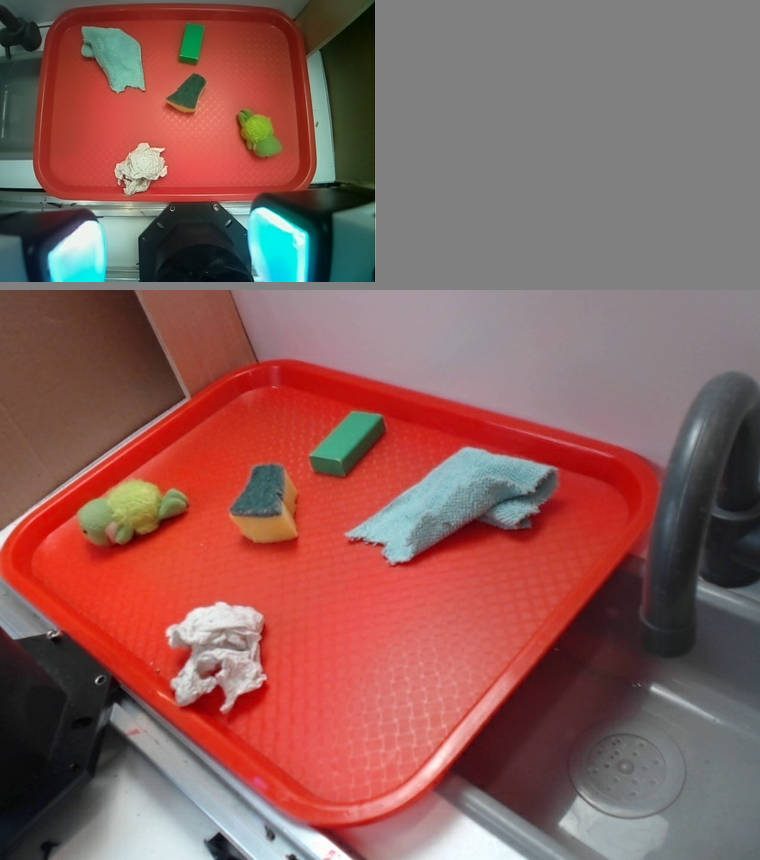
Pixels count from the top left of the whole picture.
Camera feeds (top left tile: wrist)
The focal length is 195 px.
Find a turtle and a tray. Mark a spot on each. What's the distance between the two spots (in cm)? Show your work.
Turtle: pixel (259, 133), depth ≈ 26.1 cm
Tray: pixel (89, 176), depth ≈ 28.2 cm
Offset in the image plane ≈ 24.9 cm
Depth offset = 28.2 - 26.1 = 2.1 cm
Straight-line distance = √(offset in the image plane² + depth offset²) = √(24.9² + 2.1²) = 25.0 cm
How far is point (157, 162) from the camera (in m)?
0.260
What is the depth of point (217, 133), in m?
0.291
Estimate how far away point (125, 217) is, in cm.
28.1
